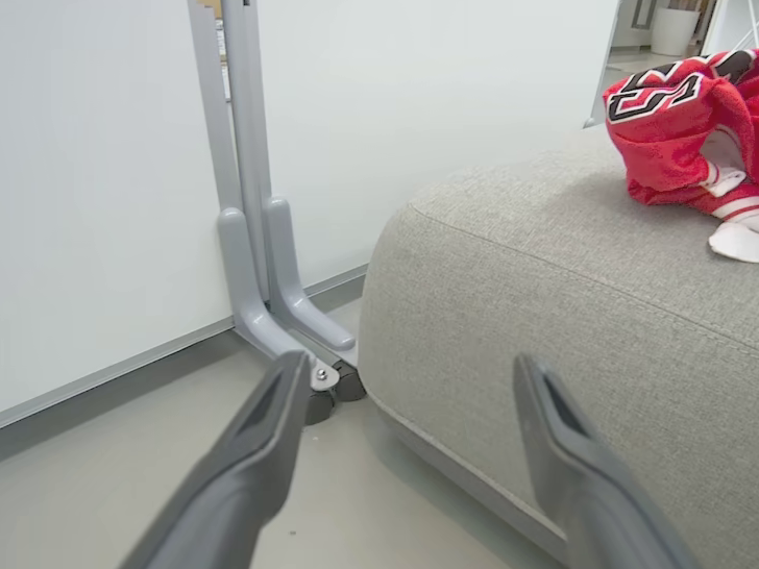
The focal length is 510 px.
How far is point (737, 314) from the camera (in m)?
0.324
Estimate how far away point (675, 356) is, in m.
0.332
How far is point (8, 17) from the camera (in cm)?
42.6
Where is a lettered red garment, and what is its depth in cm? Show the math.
Position in the image: (732, 95)
Edges: (713, 55), (739, 216)
Size in pixels = sqrt((739 - 713)**2 + (216 - 55)**2) = 163 px
Actual size ~ 11.3 cm
Distance from the camera = focal length * actual size / size in pixels = 510 * 11.3 / 163 = 35.4 cm
